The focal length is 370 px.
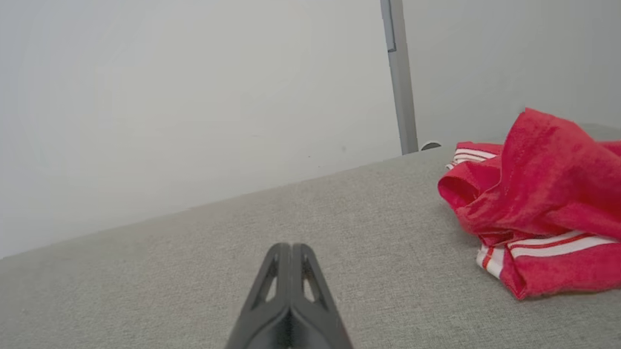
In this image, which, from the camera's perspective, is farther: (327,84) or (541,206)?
(327,84)

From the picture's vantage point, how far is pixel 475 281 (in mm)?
249

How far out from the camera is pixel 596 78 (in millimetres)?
658

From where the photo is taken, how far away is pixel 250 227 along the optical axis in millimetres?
380

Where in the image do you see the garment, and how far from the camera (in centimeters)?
(592, 205), 22.7 centimeters

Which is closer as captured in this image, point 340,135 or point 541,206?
point 541,206

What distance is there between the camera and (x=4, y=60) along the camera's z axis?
526mm

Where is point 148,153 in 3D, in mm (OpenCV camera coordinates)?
(-277, -35, 611)

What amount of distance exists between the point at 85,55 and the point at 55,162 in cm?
19.5

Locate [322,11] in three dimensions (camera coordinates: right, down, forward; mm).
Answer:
(17, -247, 566)

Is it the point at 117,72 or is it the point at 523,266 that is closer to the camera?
the point at 523,266

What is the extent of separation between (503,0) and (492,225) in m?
0.496

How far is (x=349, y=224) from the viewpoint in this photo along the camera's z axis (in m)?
0.340

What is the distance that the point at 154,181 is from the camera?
63.0cm

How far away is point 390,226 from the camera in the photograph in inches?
12.72

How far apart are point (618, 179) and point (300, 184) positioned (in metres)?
0.296

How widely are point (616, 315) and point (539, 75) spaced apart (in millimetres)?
554

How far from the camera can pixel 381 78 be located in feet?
2.029
